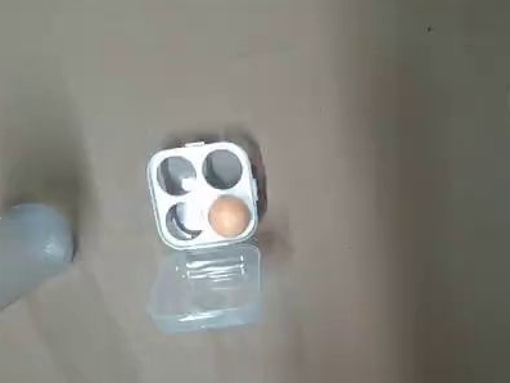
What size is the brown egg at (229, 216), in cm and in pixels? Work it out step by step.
True size ≈ 4.0 cm
Opposite edges: (214, 201), (243, 230)
Size in pixels = √((243 - 214)² + (230 - 201)²) = 41 px
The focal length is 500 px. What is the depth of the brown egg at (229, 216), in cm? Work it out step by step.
Depth = focal length · true size / size in pixels = 500 · 4.0 / 41 = 48.8 cm
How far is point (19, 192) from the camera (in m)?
0.538
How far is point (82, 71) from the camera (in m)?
0.502
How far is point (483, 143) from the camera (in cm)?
50.7
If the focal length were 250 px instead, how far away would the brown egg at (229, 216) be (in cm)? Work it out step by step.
Depth = focal length · true size / size in pixels = 250 · 4.0 / 41 = 24.4 cm
